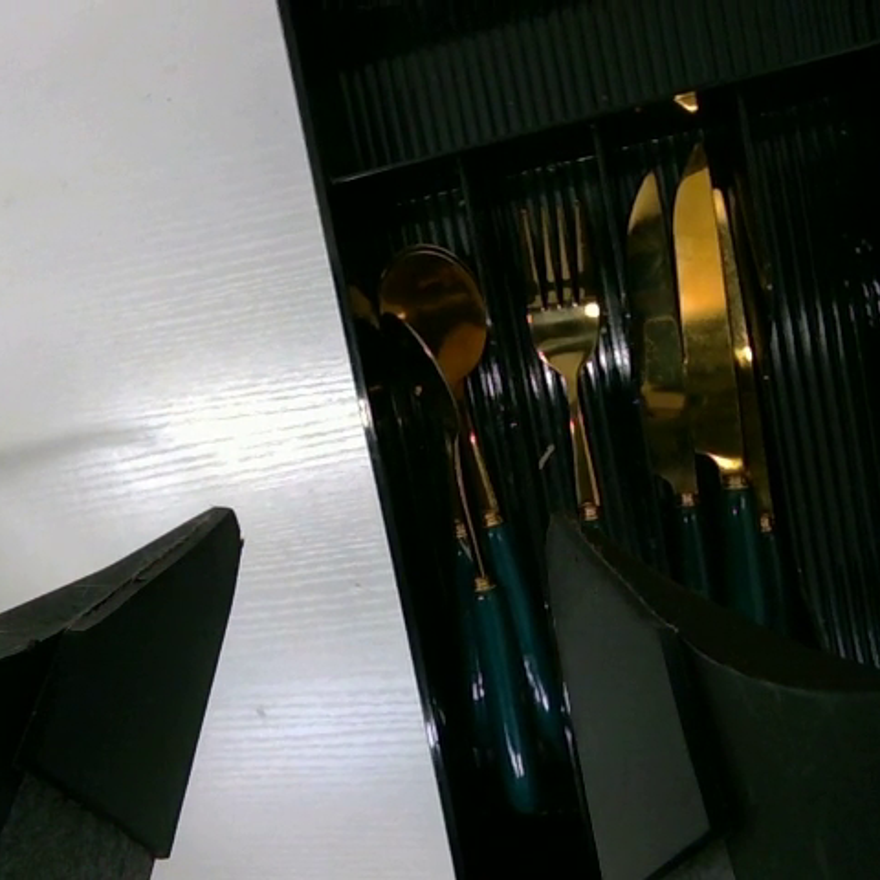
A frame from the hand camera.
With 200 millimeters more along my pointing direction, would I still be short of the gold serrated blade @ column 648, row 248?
no
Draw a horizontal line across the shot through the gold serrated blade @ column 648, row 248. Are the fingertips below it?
yes
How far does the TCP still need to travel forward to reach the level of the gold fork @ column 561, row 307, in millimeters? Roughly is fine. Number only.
116
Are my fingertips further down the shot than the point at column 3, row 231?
yes
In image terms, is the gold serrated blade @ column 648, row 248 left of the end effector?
no
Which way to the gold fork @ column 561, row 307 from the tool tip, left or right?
right
